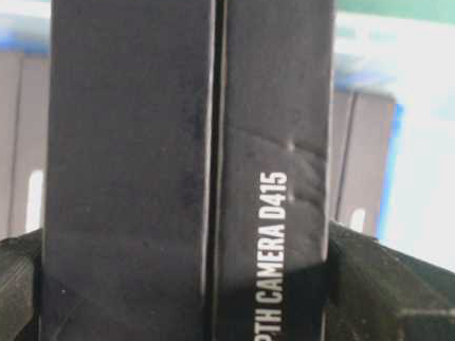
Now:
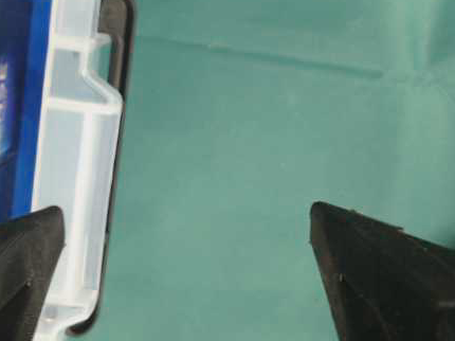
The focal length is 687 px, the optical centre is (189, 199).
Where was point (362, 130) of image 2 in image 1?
out of view
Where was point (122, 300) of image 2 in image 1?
hidden
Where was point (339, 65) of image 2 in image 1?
out of view
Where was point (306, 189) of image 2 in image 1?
out of view
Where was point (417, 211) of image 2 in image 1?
out of view
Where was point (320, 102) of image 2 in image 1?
out of view
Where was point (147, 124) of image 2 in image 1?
hidden
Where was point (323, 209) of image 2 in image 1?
on the gripper
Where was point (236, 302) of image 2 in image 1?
out of view
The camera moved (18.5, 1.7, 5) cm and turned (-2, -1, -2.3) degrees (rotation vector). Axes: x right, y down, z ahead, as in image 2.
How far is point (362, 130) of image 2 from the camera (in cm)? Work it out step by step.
Same point in image 1: out of view, so can't triangulate
Depth ≈ 39.6 cm
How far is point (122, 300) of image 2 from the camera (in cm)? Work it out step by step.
Same point in image 1: hidden, so can't triangulate
Depth ≈ 41.8 cm
